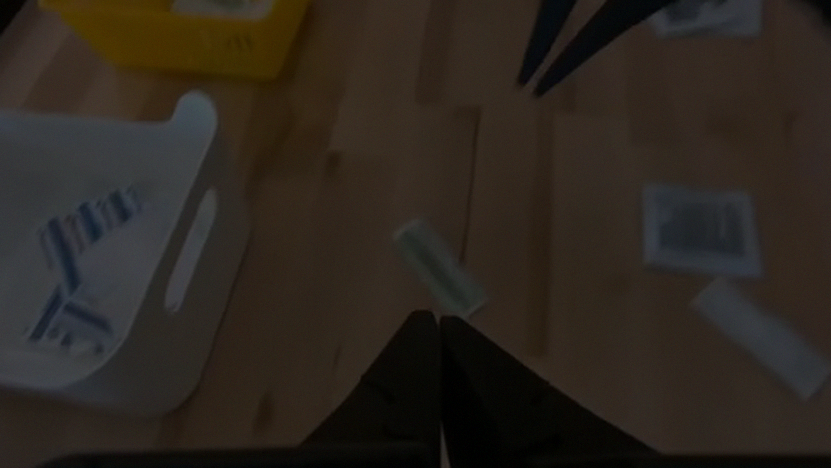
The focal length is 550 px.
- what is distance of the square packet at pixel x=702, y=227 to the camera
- 28.6 cm
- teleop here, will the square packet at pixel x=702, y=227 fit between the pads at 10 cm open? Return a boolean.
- true
